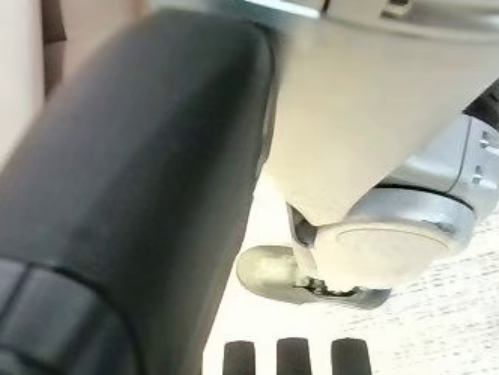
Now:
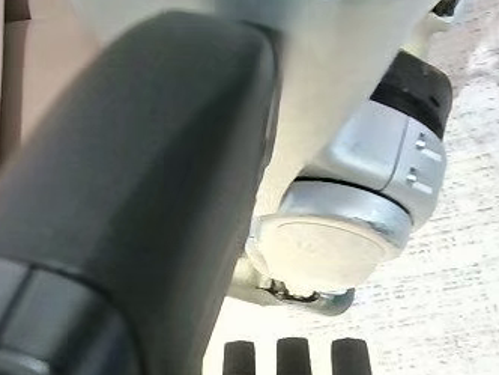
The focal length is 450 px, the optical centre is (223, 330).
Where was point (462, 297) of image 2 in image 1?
out of view
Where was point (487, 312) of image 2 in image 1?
out of view
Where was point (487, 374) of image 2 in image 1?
out of view
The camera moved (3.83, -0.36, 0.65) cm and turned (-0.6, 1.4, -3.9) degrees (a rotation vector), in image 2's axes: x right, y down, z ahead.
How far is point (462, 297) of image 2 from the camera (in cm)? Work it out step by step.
Same point in image 1: out of view, so can't triangulate
Depth ≈ 56.5 cm
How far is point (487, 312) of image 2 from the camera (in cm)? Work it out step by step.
Same point in image 1: out of view, so can't triangulate
Depth ≈ 55.9 cm
